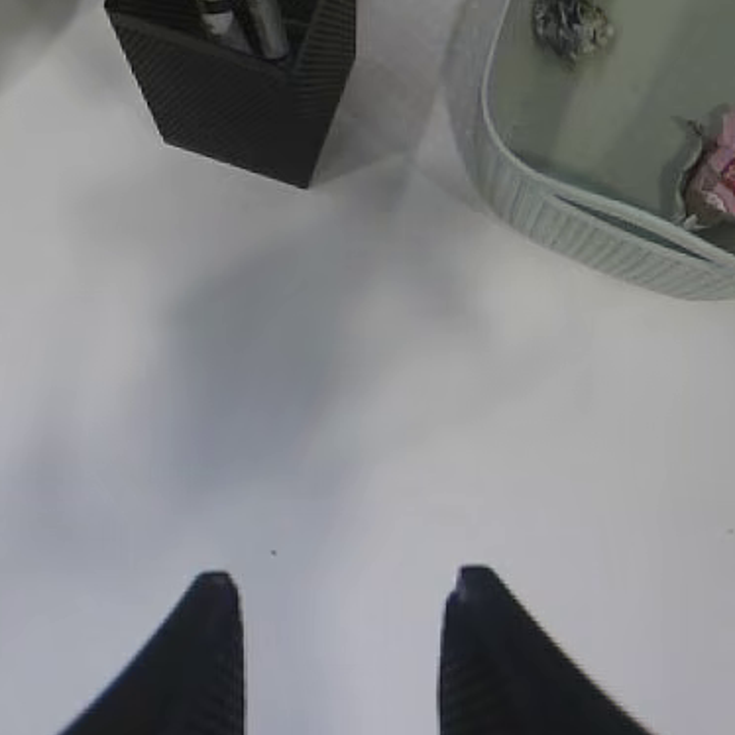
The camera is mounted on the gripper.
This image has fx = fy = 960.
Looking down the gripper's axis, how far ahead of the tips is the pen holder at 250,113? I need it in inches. Counting only the direction the gripper points, the pen holder at 250,113 is ahead of the jaw tips by 11.6 inches.
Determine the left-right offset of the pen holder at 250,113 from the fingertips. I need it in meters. Relative to the jaws, the side-to-side position of the pen holder at 250,113 is 0.027 meters left.
